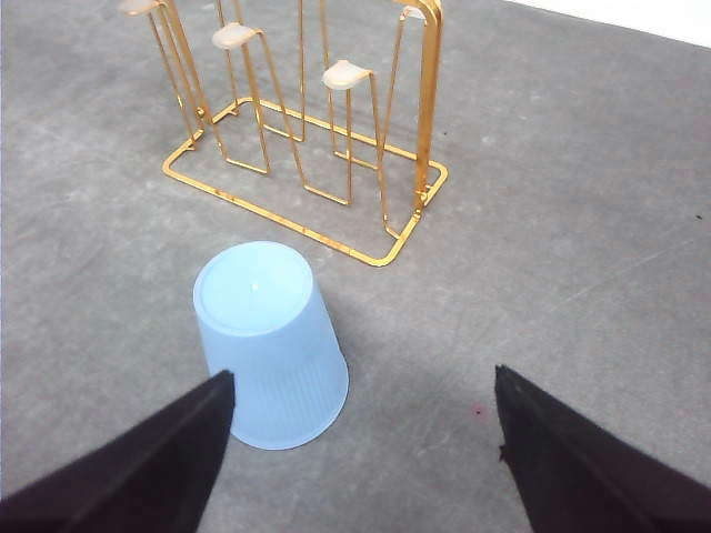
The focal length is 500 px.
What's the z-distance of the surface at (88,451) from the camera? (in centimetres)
29.7
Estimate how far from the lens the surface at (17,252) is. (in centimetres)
39.0
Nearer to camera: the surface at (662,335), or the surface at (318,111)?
surface at (662,335)
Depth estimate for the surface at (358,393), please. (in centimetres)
31.8
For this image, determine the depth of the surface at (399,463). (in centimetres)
29.2
